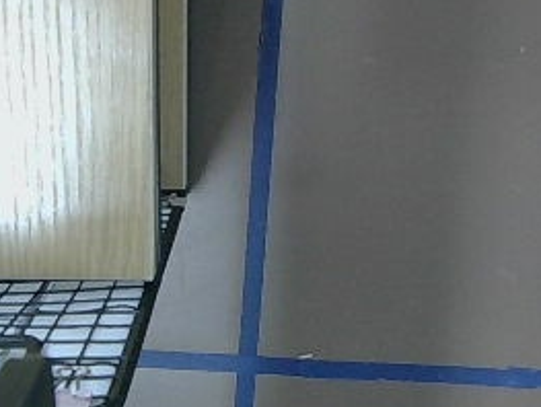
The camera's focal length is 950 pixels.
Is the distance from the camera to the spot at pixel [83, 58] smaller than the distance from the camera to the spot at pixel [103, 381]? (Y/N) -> N.
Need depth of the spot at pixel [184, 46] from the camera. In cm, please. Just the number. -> 43.6
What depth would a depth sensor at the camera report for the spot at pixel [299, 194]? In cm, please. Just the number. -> 48.6
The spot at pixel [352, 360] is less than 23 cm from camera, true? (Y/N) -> N.
